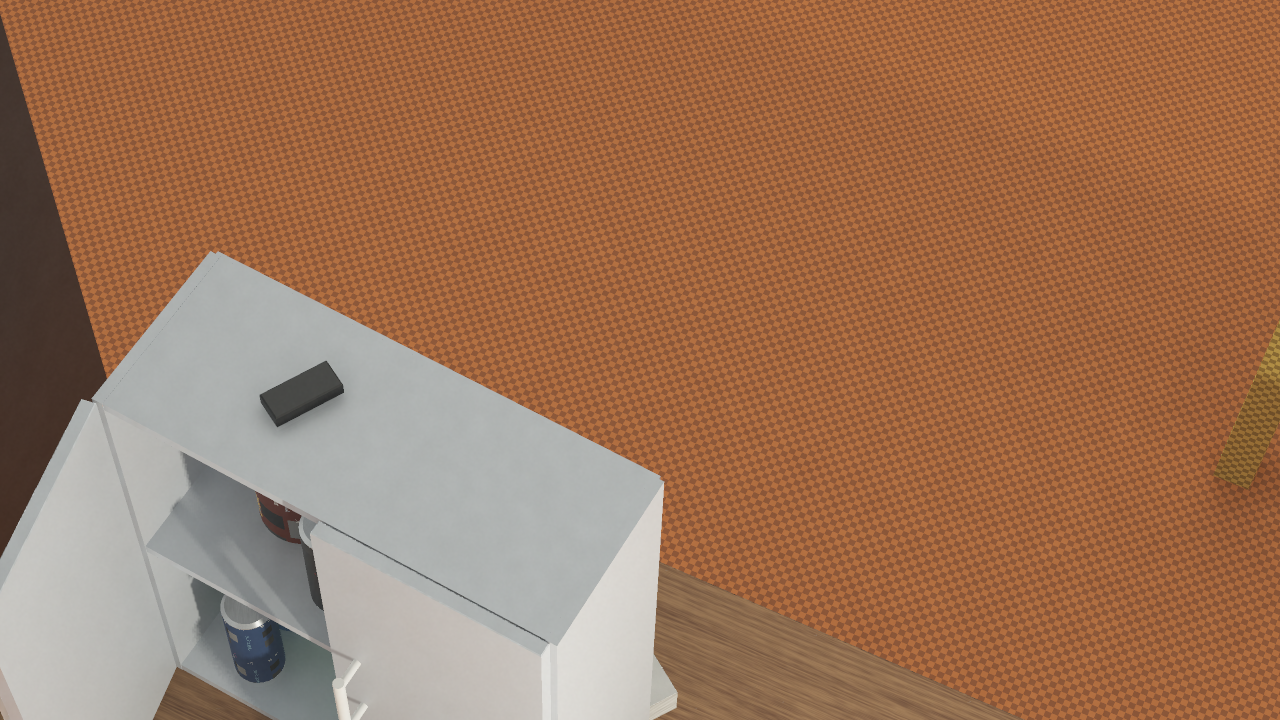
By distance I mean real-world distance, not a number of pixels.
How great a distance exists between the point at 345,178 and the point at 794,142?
2.349ft

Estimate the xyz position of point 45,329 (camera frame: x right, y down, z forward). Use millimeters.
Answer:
(-660, -34, 2843)

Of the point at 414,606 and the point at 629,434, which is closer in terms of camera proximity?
the point at 414,606

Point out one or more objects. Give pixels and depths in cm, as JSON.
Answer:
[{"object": "can", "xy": [252, 642], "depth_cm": 257.2}]

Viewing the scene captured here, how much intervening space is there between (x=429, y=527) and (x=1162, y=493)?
73.49 inches

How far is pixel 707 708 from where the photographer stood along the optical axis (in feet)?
8.75

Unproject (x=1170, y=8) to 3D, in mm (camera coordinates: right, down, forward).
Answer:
(882, -584, 4260)

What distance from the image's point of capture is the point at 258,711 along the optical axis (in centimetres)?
265.2

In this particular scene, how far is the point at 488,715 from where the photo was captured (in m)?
2.27

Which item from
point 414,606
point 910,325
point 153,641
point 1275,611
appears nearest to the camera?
point 414,606

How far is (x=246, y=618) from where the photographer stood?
254.8 cm

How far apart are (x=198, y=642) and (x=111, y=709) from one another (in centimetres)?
19.5

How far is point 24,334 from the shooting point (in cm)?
279.9

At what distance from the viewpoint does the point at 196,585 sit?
8.551 ft

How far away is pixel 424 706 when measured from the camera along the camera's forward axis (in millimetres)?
2336

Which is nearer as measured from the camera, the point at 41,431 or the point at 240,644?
the point at 240,644

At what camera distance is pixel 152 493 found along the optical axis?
2.40 metres

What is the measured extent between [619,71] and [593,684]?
2.01 meters
